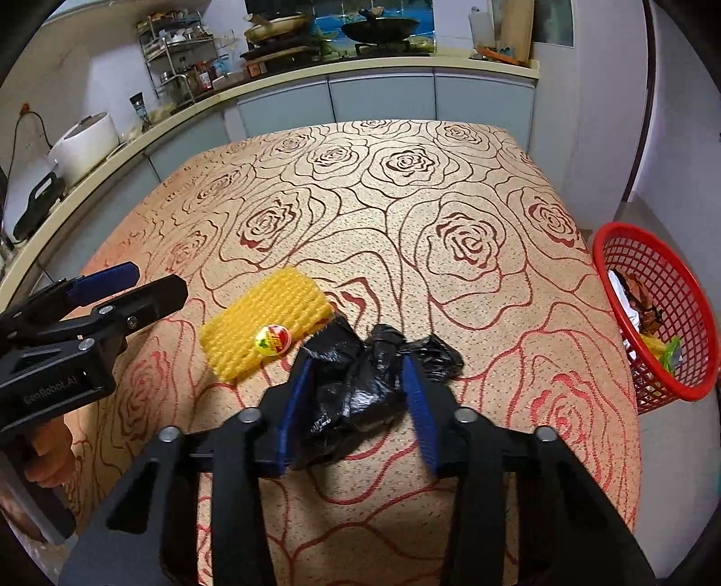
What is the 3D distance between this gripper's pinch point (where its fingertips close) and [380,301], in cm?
5.2

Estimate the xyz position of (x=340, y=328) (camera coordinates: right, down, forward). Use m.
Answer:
(-0.008, 0.015, 0.128)

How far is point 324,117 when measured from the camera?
0.85m

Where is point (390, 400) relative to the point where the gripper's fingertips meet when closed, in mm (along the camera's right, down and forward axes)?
(12, 6, -23)

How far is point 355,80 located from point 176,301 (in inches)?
37.94

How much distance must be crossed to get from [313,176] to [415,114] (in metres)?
0.77

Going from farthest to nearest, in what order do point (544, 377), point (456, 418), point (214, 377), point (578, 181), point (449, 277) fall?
point (578, 181), point (449, 277), point (214, 377), point (544, 377), point (456, 418)

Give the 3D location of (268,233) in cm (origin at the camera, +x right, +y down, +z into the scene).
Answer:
(-7.8, -5.4, 22.9)

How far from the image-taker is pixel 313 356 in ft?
0.37

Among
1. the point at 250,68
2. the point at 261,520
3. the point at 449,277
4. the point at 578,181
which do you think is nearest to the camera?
the point at 261,520

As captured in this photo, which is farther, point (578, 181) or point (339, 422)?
point (578, 181)

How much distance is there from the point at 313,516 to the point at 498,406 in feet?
0.33

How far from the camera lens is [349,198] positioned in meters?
0.25

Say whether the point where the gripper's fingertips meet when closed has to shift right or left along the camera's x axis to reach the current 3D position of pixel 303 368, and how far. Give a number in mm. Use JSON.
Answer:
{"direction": "left", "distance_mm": 22}

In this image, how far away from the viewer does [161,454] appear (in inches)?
2.10

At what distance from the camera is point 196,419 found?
130 mm

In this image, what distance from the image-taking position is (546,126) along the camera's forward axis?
65.1cm

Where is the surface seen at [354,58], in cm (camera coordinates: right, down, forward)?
(-1.3, -85.1, 72.5)

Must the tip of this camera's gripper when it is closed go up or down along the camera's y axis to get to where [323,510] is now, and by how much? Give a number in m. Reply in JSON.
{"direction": "down", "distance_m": 0.059}

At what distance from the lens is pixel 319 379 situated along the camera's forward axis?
11.4cm

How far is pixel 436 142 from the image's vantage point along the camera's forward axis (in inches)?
12.70

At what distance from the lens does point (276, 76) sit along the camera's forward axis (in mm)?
728

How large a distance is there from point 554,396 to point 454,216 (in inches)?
6.15

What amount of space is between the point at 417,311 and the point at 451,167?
0.644ft

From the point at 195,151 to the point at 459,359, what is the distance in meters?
1.00

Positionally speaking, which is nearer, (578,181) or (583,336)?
(583,336)

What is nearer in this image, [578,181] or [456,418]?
[456,418]
